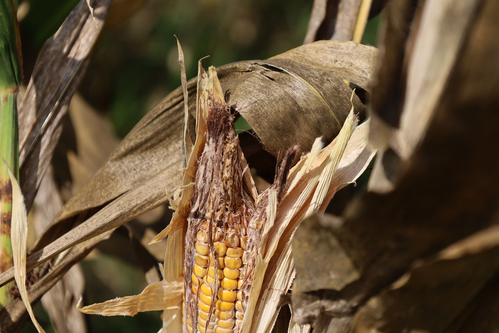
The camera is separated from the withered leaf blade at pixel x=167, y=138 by 274 millimeters.
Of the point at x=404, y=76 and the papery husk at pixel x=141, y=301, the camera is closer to the point at x=404, y=76.
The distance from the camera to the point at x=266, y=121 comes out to 221 millimeters.
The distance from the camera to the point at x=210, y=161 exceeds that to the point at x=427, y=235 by 73 millimeters.
